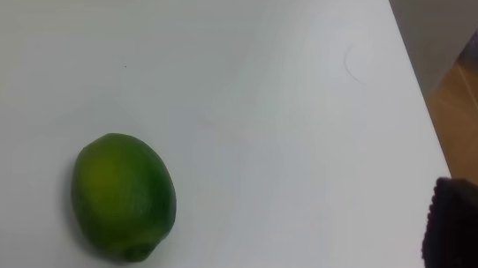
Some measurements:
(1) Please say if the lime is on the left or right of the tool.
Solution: left
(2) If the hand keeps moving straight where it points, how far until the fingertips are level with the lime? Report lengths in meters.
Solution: about 0.171 metres
